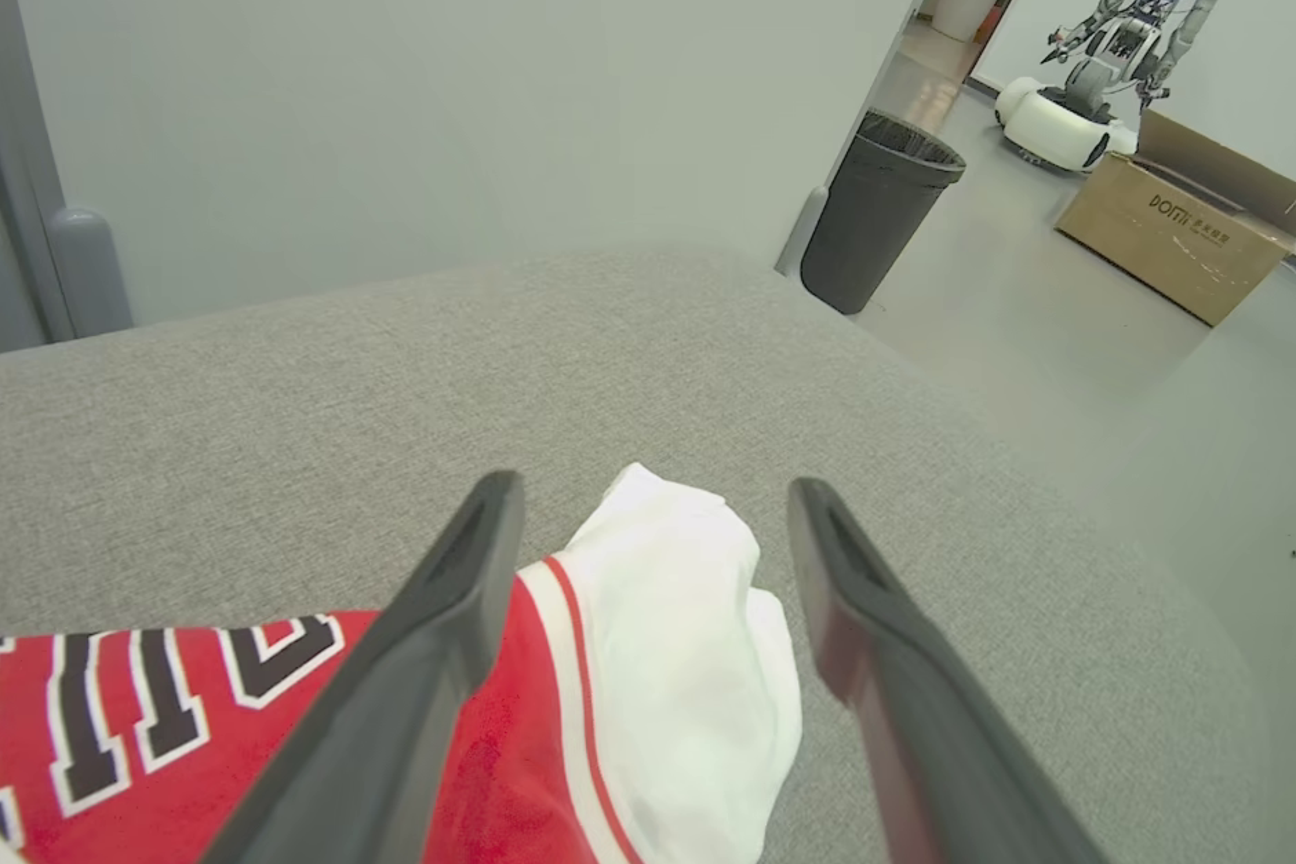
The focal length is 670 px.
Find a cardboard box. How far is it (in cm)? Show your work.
Location: (1182, 210)
Opposite edges: (1104, 157), (1275, 266)
Size in pixels = sqrt((1275 - 1104)**2 + (266 - 157)**2) = 203 px
Real size ~ 56.8 cm
Depth = focal length * real size / size in pixels = 670 * 56.8 / 203 = 187.5 cm
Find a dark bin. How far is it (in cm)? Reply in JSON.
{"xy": [900, 168], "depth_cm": 110.6}
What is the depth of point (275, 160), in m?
0.596
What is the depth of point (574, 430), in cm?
31.3
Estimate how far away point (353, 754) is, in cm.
6.2
